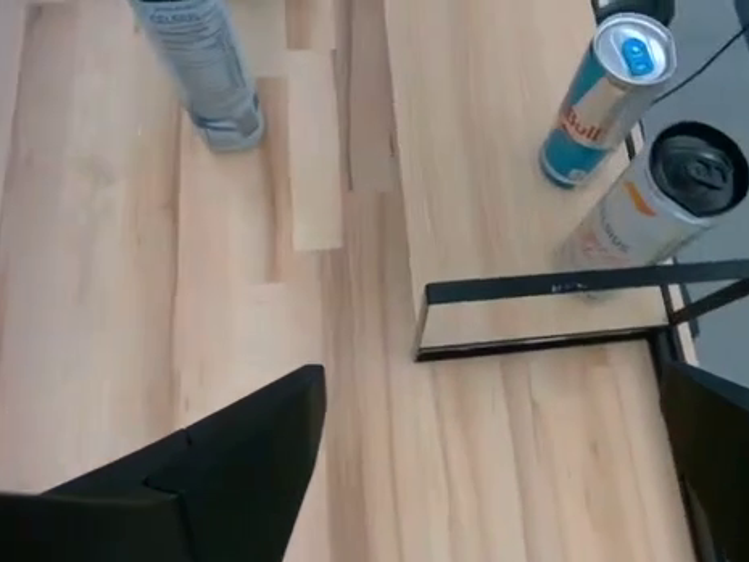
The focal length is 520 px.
If the canned beverage at column 627, row 65 were nudged slightly to the right from the camera's view, would the canned beverage at column 627, row 65 and the can at column 223, row 97 end up closer together or further apart? Return JSON.
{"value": "further apart"}

Counting the can at column 223, row 97 and the canned beverage at column 627, row 65, how many lie further left in the image than the canned beverage at column 627, row 65: none or one? Return JSON.
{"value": "one"}

